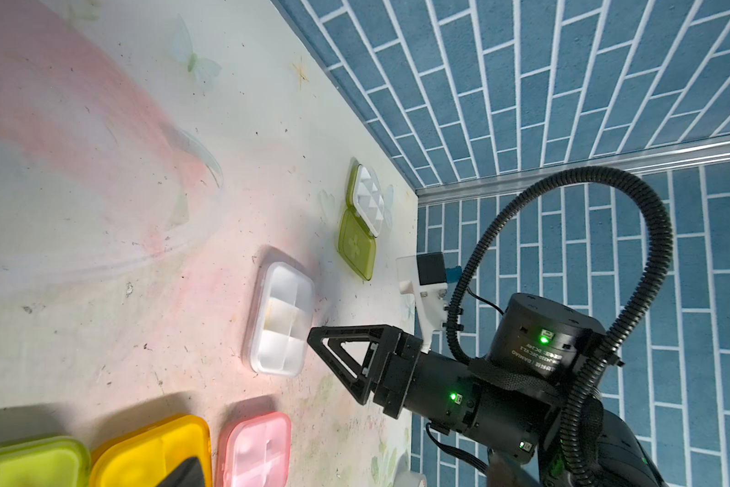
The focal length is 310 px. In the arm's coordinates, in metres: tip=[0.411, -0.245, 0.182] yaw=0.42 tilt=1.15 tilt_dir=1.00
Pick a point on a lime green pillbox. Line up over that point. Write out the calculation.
Lime green pillbox: pixel (358, 237)
Going straight down, the gripper lands at: (84, 389)
Error right in the picture: about 0.315 m
Error up in the picture: about 0.132 m
Picture right, in the arm's axes = (cos(yaw), sin(yaw)) = (cos(0.42), sin(0.42)) = (0.913, 0.408)
Picture up, in the arm's axes = (-sin(yaw), cos(yaw)) = (-0.408, 0.913)
Move = error right * picture right + error up * picture up = 0.315 * (0.913, 0.408) + 0.132 * (-0.408, 0.913) = (0.234, 0.249) m
Target = tip + move = (0.411, -0.245) + (0.234, 0.249) = (0.645, 0.004) m
Distance to move = sqrt(0.234^2 + 0.249^2) = 0.342 m
Lined up before moving (within 0.02 m)? 0.342 >= 0.02, so no
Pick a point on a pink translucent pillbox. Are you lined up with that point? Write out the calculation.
Pink translucent pillbox: pixel (255, 465)
Going straight down, the gripper lands at: (84, 389)
Error right in the picture: about 0.120 m
Error up in the picture: about -0.087 m
Picture right, in the arm's axes = (cos(yaw), sin(yaw)) = (cos(0.42), sin(0.42)) = (0.913, 0.408)
Picture up, in the arm's axes = (-sin(yaw), cos(yaw)) = (-0.408, 0.913)
Move = error right * picture right + error up * picture up = 0.120 * (0.913, 0.408) + (-0.087) * (-0.408, 0.913) = (0.145, -0.030) m
Target = tip + move = (0.411, -0.245) + (0.145, -0.030) = (0.556, -0.275) m
Distance to move = sqrt(0.145^2 + (-0.030)^2) = 0.148 m
Lined up (within 0.02 m)? 0.148 >= 0.02, so no
